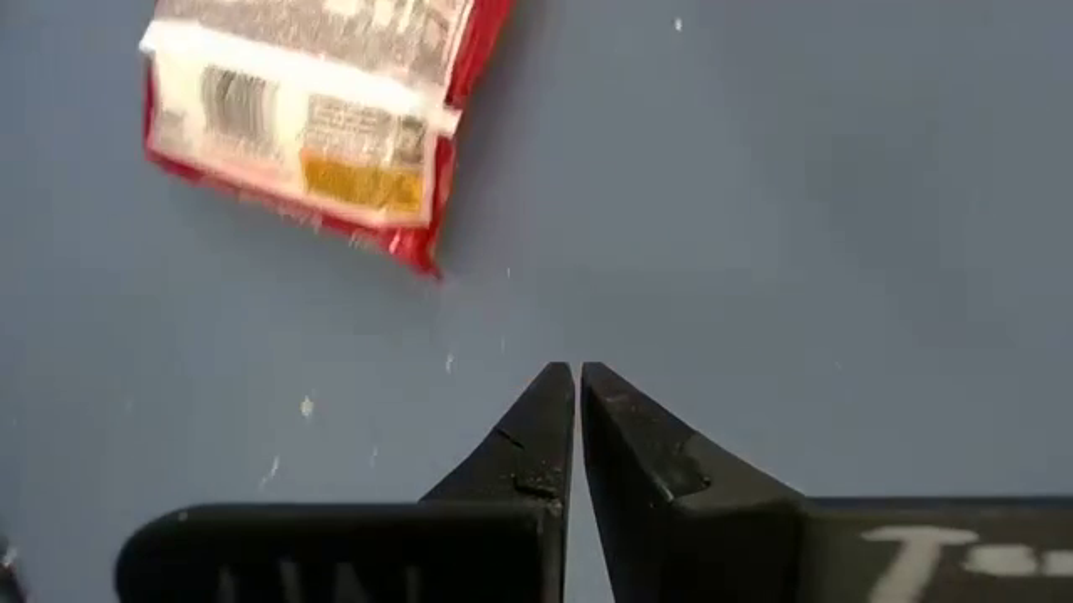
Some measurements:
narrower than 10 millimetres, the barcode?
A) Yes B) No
B)
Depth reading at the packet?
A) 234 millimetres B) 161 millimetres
B)
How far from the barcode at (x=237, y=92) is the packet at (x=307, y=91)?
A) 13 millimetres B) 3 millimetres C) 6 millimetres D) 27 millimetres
D)
